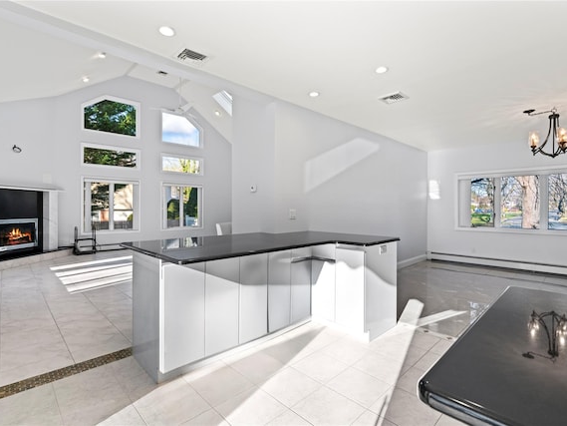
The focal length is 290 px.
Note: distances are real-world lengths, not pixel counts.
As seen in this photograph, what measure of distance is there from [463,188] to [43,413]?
776 centimetres

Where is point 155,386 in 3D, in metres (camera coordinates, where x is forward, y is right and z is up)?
(2.07, -0.89, -1.21)

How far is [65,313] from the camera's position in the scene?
3462 mm

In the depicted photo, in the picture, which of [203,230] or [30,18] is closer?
[30,18]

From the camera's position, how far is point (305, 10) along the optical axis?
2.05 m

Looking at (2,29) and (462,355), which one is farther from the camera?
(2,29)

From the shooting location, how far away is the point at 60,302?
3.82 meters

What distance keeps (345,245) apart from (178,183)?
7.48 m

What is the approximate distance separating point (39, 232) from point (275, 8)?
7663 mm

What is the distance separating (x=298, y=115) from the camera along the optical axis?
4031 millimetres

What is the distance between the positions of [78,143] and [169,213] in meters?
2.94

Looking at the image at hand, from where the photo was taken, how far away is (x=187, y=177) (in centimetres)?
941

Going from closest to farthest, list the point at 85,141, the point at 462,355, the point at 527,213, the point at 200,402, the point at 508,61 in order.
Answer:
the point at 462,355 < the point at 200,402 < the point at 508,61 < the point at 527,213 < the point at 85,141

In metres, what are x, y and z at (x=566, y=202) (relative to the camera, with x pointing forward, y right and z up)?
(5.58, 5.48, 0.21)

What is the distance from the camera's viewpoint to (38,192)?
6.97 m

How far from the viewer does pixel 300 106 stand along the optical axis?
4.02 metres

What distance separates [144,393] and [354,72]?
327 cm

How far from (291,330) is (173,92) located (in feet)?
28.6

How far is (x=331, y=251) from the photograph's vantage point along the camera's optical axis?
3.00 m

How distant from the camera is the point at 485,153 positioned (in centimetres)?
635

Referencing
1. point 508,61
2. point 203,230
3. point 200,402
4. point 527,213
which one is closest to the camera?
point 200,402

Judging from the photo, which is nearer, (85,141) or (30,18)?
(30,18)

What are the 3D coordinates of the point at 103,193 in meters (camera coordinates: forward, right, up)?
(8.10, -4.88, 0.54)
